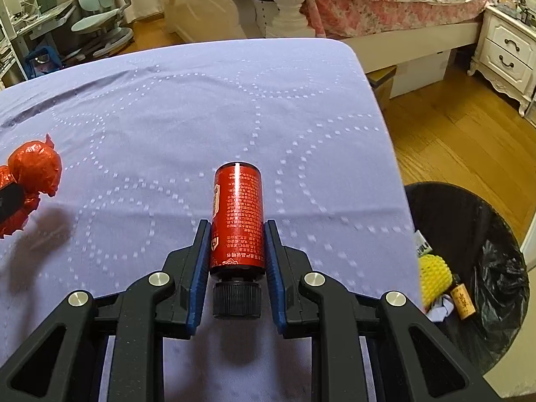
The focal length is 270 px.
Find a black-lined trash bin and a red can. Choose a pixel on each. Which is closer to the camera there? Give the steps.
Black-lined trash bin: pixel (462, 228), depth ≈ 27.1 cm
Red can: pixel (238, 212), depth ≈ 10.6 cm
Compare the depths: 10.6 < 27.1
Answer: red can
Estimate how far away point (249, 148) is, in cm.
19.2
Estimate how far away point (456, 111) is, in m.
1.057
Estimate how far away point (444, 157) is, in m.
0.878
